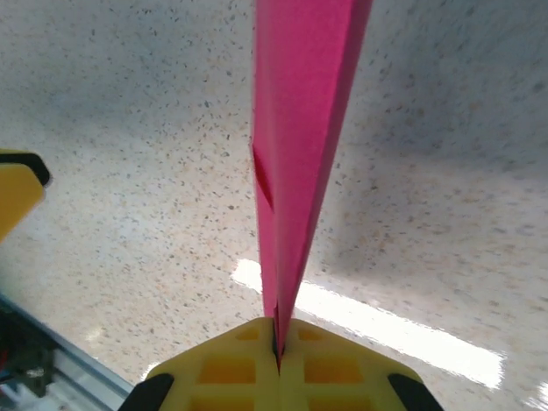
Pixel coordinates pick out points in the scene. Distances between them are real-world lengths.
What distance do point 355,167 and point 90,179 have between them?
23.8 centimetres

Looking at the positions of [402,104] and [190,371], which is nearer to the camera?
[190,371]

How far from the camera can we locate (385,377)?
6.0 cm

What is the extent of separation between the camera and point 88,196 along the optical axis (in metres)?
0.31

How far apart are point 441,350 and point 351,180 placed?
0.349ft

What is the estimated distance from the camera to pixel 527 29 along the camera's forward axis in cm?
15.6

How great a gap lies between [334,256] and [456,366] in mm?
88

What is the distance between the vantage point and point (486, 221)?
0.560 feet

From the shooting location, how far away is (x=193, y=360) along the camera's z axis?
2.64 inches

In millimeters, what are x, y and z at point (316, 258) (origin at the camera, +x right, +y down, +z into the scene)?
(26, 33, 215)

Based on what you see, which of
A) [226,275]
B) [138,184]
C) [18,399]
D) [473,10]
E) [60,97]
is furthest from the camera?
[18,399]

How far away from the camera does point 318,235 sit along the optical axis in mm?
212

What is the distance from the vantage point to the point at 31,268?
0.37 meters

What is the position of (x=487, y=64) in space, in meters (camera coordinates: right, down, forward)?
(0.103, -0.068, 0.164)

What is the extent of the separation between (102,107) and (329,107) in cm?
28.1

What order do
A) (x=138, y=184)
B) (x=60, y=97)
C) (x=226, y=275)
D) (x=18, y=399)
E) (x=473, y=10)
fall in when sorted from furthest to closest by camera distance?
(x=18, y=399)
(x=60, y=97)
(x=138, y=184)
(x=226, y=275)
(x=473, y=10)

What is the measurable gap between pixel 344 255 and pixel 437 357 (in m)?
0.07

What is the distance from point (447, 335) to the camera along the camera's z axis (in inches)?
7.22

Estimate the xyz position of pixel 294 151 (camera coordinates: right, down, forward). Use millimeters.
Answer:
(4, -11, 72)

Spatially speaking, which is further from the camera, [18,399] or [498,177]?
[18,399]

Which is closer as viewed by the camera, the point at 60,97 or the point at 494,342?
the point at 494,342

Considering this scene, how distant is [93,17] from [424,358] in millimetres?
352

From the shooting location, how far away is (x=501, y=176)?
0.17 metres
